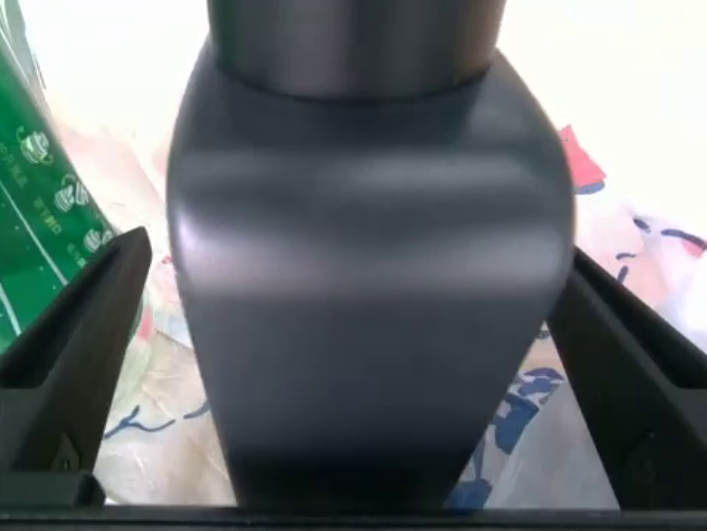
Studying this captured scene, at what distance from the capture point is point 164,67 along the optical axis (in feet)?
0.617

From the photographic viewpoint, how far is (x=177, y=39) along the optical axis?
0.590ft

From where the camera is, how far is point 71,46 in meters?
0.181

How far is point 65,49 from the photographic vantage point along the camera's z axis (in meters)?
0.181
